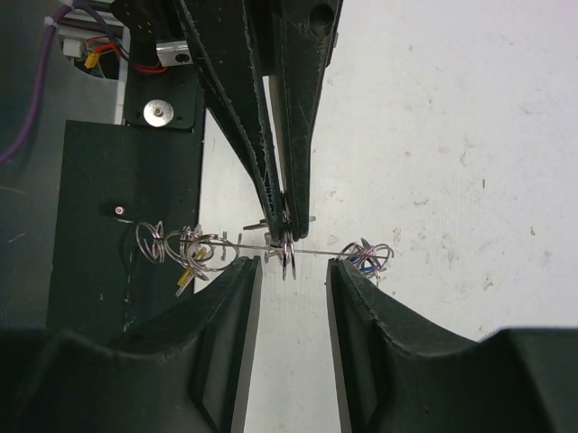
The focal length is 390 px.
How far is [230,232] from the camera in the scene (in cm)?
41.8

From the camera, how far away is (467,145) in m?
0.489

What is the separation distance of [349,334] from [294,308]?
1.104 feet

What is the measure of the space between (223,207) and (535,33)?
1.615 ft

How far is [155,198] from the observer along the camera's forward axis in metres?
0.402

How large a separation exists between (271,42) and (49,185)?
0.348 meters

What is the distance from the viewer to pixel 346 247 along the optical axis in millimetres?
436

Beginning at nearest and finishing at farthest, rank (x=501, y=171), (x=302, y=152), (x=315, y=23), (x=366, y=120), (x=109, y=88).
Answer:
(x=315, y=23) < (x=302, y=152) < (x=109, y=88) < (x=366, y=120) < (x=501, y=171)

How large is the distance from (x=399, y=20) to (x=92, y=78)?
365 millimetres

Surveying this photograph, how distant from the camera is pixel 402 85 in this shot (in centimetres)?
47.8

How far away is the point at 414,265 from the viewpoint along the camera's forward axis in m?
0.459

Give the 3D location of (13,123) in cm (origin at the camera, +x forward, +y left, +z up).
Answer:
(38.5, 26.8, 9.1)

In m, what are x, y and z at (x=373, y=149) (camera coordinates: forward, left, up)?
(0.462, -0.100, 0.080)

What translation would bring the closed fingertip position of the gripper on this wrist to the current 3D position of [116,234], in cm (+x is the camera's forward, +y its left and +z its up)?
(24.2, 17.1, 0.0)

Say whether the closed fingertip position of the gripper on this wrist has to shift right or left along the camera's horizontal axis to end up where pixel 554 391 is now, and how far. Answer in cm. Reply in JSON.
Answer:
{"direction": "right", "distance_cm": 2.0}

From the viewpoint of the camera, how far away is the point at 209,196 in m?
0.418

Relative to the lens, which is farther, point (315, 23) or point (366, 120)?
point (366, 120)

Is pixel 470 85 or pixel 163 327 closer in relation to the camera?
pixel 163 327

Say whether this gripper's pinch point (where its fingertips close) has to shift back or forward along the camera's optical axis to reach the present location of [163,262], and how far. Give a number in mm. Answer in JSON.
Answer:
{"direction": "forward", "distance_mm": 249}

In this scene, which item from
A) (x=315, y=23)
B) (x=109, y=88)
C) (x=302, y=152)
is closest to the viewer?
(x=315, y=23)

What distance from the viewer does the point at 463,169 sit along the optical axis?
485 mm

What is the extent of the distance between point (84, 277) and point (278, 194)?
31.0 centimetres

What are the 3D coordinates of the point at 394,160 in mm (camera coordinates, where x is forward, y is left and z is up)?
(466, -126, 68)

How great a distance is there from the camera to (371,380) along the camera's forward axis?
0.069m

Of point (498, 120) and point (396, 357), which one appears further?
point (498, 120)

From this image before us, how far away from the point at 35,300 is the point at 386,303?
388 mm

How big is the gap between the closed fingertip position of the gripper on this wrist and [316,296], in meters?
0.292
